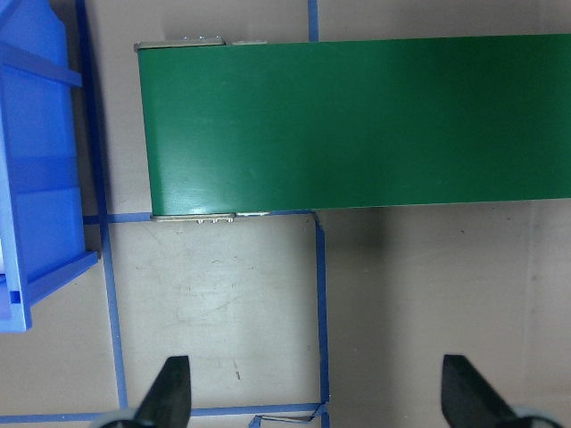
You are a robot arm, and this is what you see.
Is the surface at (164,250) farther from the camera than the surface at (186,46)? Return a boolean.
True

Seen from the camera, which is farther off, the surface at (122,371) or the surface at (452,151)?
The surface at (122,371)

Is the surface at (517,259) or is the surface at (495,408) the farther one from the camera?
The surface at (517,259)

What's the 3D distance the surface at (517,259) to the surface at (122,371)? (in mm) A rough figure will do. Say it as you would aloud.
Four hundred seventy-six millimetres

